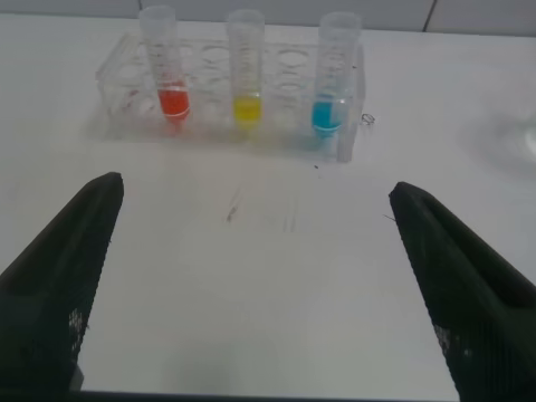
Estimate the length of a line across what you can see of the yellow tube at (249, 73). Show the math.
Physical span ≈ 2.7 cm
Edges: (230, 73), (261, 73)
Apparent span = 261 − 230 = 31 px
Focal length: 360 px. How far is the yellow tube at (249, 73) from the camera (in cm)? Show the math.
Distance = focal length × physical span / apparent span = 360 × 2.7 / 31 = 31.4 cm
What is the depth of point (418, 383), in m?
0.226
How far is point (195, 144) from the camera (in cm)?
37.2
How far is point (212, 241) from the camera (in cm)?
30.2
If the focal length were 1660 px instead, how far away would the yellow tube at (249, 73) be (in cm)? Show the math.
Distance = focal length × physical span / apparent span = 1660 × 2.7 / 31 = 144.6 cm
